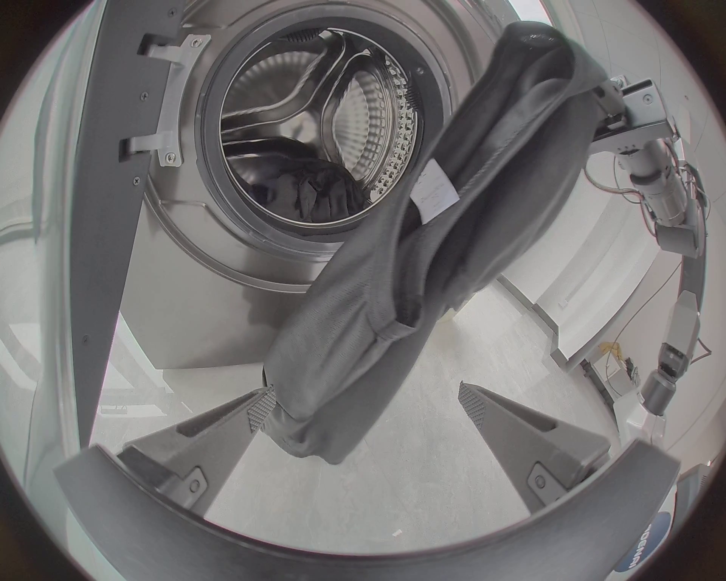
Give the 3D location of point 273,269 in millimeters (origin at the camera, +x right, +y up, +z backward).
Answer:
(-128, 30, -267)

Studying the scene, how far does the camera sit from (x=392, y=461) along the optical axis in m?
0.347

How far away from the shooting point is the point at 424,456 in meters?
0.373

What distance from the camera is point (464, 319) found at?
38.61 inches

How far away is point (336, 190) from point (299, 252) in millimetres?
173

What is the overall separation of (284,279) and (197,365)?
0.291 metres

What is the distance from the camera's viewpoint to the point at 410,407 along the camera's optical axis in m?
0.473

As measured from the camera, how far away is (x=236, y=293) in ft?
0.843

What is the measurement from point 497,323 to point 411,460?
1.097 metres

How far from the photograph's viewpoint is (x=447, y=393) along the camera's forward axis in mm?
553

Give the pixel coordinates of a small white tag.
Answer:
(435, 195)

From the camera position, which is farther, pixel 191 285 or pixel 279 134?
pixel 279 134

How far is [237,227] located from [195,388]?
349mm

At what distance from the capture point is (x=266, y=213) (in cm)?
26.2

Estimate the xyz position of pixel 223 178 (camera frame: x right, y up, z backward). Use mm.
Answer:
(-143, 115, -160)

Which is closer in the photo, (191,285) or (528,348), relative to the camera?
(191,285)

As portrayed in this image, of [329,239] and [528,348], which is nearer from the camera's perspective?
[329,239]

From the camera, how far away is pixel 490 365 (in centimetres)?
75.3
